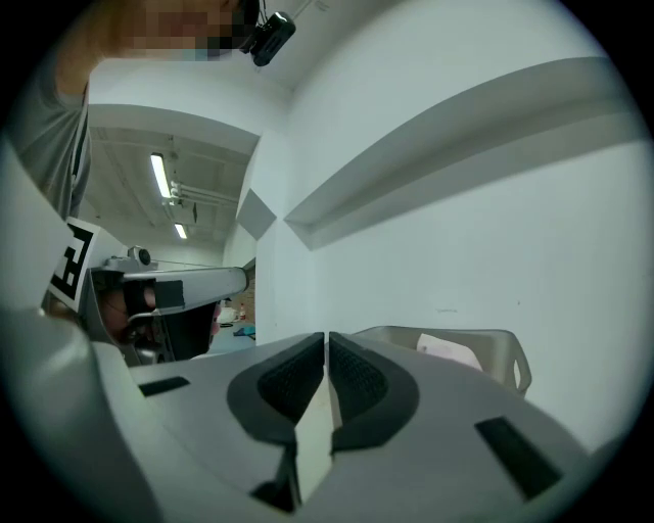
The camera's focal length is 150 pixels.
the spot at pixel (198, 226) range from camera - 3.4 metres
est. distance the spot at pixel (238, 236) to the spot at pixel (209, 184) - 1.3 metres
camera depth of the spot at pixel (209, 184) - 2.3 metres
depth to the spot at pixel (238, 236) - 2.1 metres
